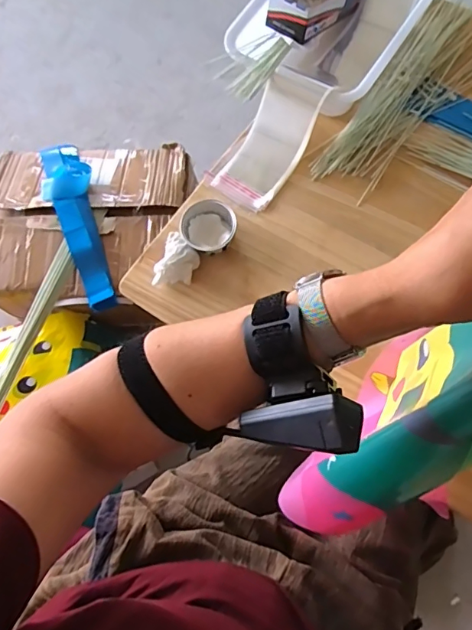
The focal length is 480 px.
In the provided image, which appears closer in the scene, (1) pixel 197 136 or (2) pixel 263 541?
(2) pixel 263 541

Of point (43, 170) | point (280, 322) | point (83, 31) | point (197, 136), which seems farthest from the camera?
point (83, 31)

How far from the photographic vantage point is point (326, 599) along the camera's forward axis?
505 mm

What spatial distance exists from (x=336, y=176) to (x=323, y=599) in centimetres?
58.0

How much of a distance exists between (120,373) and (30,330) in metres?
0.666

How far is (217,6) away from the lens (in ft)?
5.742

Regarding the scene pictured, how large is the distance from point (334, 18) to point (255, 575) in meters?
0.856

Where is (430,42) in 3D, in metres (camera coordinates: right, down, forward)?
(0.328, -0.459, 0.784)

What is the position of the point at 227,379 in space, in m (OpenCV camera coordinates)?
(-0.004, 0.037, 0.281)

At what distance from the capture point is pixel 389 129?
2.474 feet

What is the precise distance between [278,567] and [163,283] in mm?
405

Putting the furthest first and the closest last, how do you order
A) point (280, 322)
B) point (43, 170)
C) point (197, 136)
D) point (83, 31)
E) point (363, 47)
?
point (83, 31) → point (197, 136) → point (43, 170) → point (363, 47) → point (280, 322)

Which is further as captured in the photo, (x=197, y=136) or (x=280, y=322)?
(x=197, y=136)

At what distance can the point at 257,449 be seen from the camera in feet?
2.034

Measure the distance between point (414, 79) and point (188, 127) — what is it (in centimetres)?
89.6

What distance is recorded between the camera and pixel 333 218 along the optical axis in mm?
741

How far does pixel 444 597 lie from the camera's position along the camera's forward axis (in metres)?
1.051

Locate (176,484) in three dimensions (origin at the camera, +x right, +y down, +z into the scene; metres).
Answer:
(-0.072, 0.207, 0.593)

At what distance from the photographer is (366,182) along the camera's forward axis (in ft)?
2.435

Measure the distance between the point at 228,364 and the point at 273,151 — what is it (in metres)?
0.674

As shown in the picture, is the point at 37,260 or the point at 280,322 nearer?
the point at 280,322

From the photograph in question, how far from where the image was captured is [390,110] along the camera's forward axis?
761 mm

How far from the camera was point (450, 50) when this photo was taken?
80.3 cm
